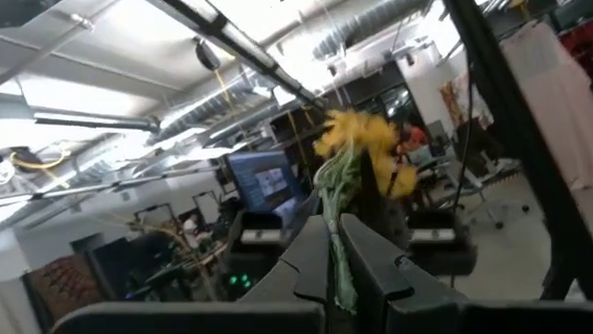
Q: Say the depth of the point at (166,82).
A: About 4.20 metres from the camera.
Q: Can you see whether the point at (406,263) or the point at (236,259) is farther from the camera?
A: My answer is the point at (236,259).
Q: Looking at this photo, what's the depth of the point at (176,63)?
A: It's roughly 3.90 metres from the lens.
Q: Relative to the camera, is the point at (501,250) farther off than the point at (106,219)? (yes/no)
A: no
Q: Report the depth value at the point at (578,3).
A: About 4.57 metres.
